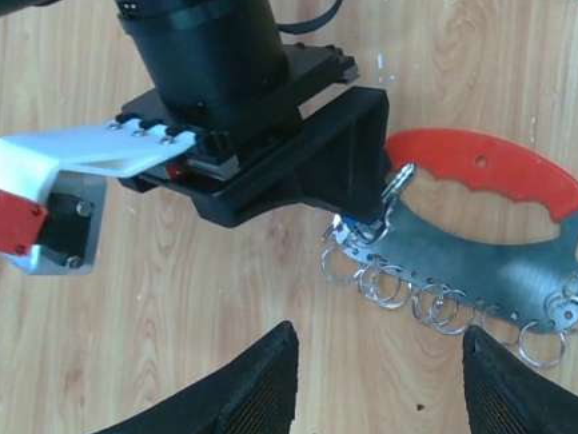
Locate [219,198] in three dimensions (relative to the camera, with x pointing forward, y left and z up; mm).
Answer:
(224, 25, 7)

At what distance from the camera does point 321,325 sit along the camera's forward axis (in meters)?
0.351

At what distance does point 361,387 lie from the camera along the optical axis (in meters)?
0.332

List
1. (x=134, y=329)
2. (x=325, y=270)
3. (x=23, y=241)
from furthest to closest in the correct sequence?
(x=134, y=329) → (x=325, y=270) → (x=23, y=241)

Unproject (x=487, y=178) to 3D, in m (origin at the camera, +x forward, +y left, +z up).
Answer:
(0.298, -0.106, 0.021)

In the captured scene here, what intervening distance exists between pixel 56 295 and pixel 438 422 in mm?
333

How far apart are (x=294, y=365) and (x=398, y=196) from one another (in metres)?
0.202

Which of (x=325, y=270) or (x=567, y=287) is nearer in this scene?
(x=567, y=287)

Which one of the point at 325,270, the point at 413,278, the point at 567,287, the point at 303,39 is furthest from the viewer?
the point at 303,39

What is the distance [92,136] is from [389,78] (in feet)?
0.581

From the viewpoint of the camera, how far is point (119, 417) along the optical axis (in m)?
0.444

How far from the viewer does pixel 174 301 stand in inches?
16.61

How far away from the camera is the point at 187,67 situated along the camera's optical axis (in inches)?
8.93

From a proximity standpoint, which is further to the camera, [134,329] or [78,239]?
[134,329]

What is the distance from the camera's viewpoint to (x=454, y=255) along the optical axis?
0.305 meters

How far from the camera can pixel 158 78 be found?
0.240 meters

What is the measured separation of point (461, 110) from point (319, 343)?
0.529 ft

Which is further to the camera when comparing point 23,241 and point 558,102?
point 558,102

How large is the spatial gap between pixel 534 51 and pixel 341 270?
0.163 meters

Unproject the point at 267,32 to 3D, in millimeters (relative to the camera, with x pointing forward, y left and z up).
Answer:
(230, 7, 70)

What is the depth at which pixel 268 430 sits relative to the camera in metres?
0.110

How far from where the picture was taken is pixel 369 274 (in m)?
0.336

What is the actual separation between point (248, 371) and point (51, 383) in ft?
1.436
